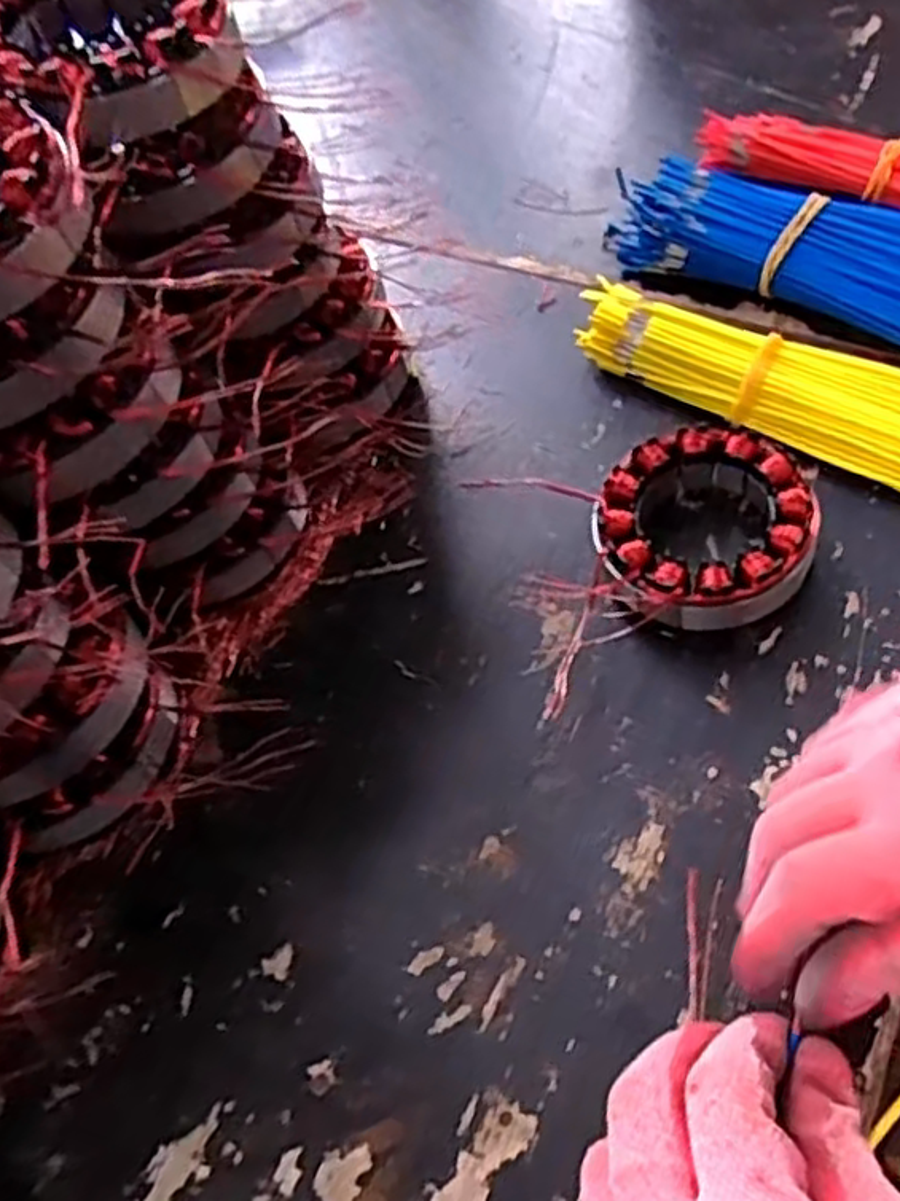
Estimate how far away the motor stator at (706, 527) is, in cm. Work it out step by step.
Edge pixels: (590, 527), (820, 527)
Physical size ≈ 9.4 cm
Size in the image = 820 − 590 = 230 px
Focal length ≈ 980 px
Distance from the camera = focal length × physical size / size in the image = 980 × 9.4 / 230 = 40.1 cm
